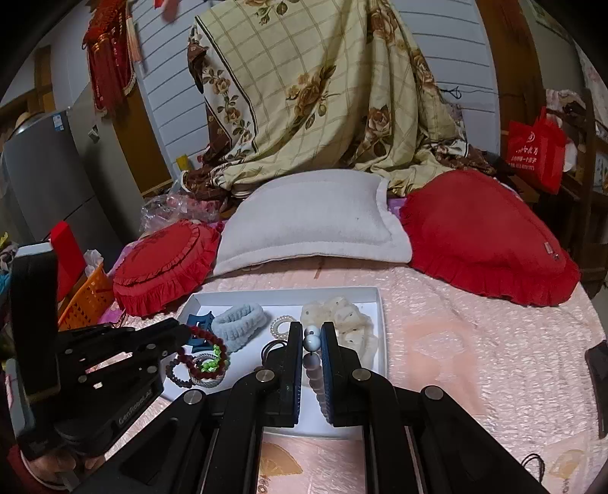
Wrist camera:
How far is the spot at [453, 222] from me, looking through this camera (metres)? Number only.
0.343
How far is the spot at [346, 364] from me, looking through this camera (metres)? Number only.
0.089
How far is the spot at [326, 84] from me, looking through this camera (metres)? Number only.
0.647
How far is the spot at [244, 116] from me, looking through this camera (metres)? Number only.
0.815
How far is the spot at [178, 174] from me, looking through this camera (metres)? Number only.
1.139
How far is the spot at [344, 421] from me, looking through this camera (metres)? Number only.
0.066
